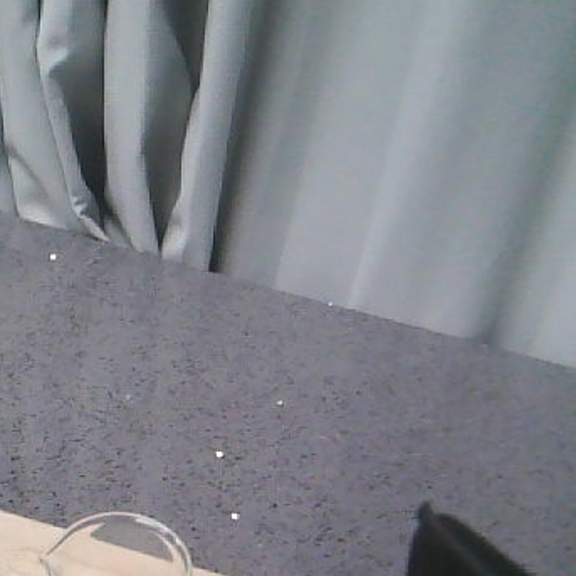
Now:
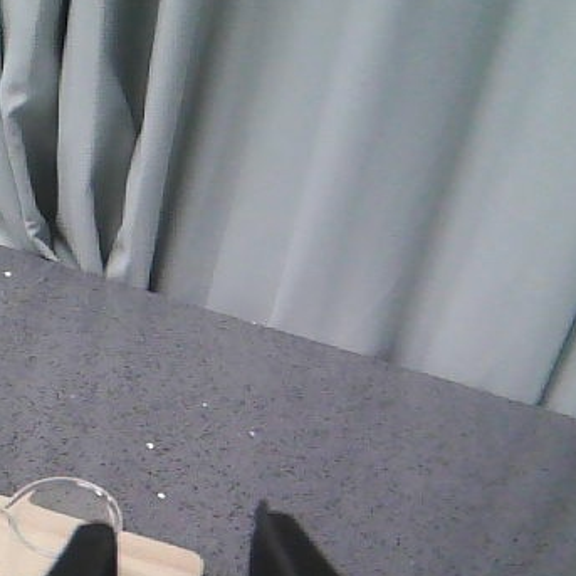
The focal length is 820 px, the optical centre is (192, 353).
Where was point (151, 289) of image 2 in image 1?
[213, 270]
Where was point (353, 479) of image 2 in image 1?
[461, 490]
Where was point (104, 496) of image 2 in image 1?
[167, 534]
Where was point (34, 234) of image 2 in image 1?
[81, 210]
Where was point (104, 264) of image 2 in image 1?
[160, 242]
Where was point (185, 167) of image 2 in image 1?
[249, 128]
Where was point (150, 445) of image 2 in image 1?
[219, 454]
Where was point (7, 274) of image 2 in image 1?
[52, 257]
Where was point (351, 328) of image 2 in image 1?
[445, 308]
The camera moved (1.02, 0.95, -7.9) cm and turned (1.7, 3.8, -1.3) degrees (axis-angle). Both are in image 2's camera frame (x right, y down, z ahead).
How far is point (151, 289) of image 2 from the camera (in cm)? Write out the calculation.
Same point in image 1: (213, 270)
Lens distortion: small
With the camera's turn undone = (213, 270) rotated by (-1.7, -3.8, 1.3) degrees = (160, 294)
Parallax in x = 160 - 151 = 9 px, too small to triangulate
Depth by eye: about 74.5 cm
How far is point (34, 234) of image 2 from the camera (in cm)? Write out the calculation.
Same point in image 1: (81, 210)
Lens distortion: small
With the camera's turn undone = (81, 210) rotated by (-1.7, -3.8, 1.3) degrees = (29, 230)
Parallax in x = 29 - 34 = -5 px, too small to triangulate
Depth by eye: about 72.4 cm
